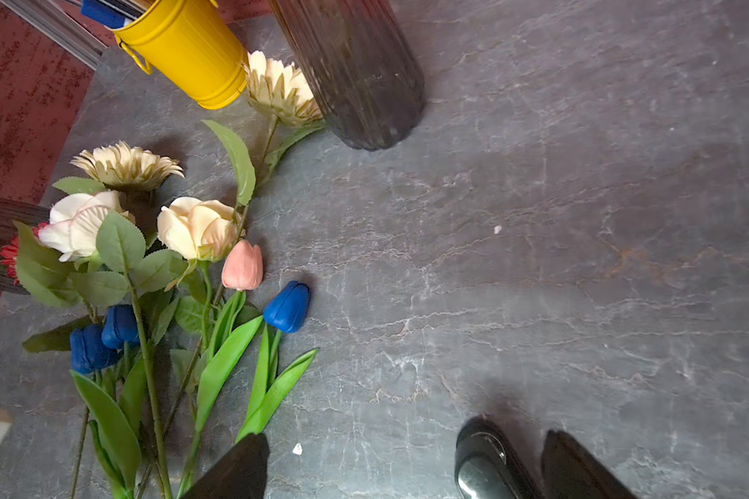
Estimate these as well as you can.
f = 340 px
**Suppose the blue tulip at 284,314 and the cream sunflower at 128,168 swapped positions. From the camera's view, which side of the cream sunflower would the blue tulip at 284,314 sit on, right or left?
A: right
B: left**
B

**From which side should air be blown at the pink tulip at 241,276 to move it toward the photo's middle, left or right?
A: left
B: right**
A

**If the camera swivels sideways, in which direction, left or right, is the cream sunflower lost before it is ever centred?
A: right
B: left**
A

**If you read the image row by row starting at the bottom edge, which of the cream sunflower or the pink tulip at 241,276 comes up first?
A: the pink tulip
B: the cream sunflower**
A

